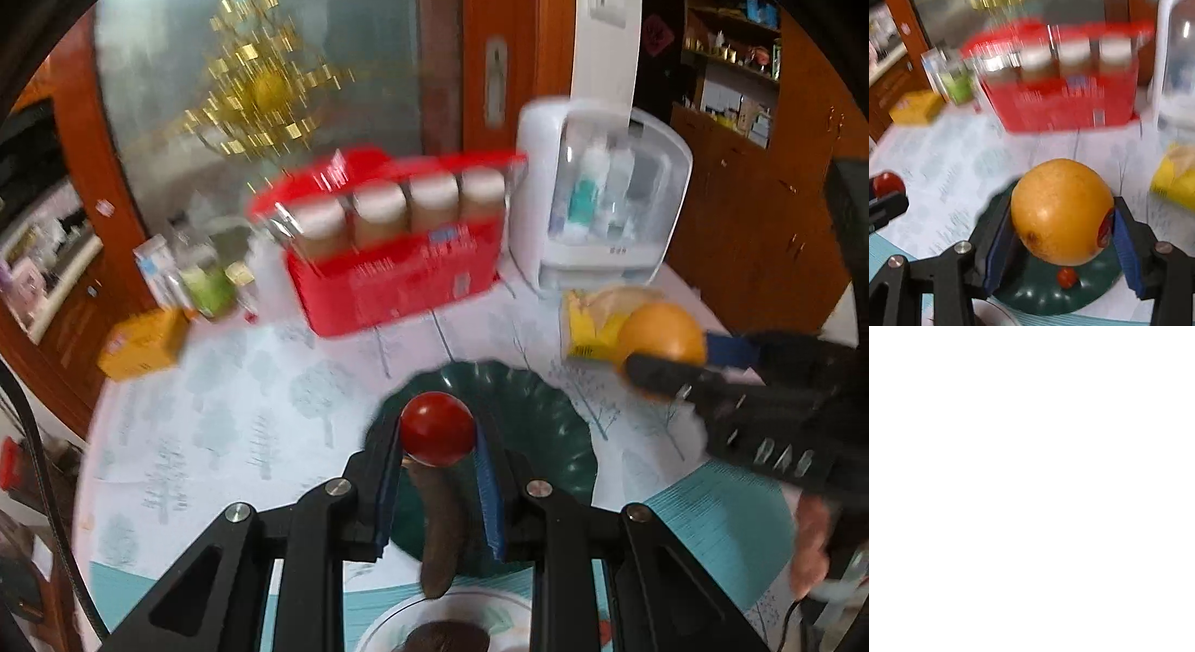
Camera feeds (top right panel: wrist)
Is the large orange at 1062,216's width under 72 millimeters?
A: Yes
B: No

A: Yes

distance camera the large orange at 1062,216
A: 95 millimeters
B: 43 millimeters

A: 95 millimeters

